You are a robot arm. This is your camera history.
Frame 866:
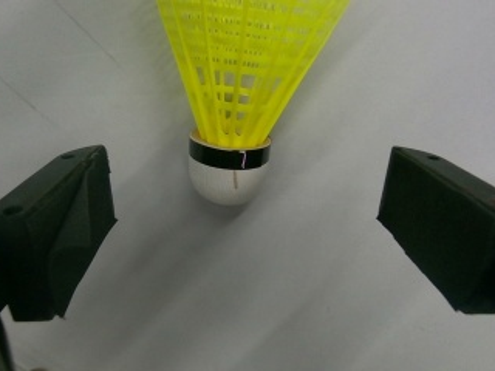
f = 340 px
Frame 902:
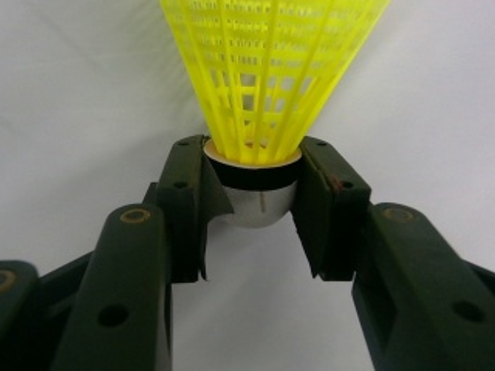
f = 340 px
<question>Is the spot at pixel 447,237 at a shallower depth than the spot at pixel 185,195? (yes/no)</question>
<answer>no</answer>
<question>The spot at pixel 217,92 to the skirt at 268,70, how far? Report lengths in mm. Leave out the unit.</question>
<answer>13</answer>
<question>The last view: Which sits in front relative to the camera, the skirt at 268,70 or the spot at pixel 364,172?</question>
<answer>skirt at 268,70</answer>
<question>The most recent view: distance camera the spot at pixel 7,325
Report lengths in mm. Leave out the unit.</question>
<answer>42</answer>
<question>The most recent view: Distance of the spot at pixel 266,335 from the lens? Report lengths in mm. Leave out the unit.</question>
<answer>126</answer>
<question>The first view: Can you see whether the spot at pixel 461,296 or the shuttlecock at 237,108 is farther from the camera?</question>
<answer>shuttlecock at 237,108</answer>
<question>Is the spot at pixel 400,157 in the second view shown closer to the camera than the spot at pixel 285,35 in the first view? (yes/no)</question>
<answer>no</answer>
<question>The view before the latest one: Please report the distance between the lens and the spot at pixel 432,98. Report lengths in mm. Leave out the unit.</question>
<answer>139</answer>
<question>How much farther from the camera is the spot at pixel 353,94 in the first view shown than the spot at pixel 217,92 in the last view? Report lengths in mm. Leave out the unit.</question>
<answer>63</answer>
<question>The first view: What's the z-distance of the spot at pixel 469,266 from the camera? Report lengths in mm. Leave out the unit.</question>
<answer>69</answer>
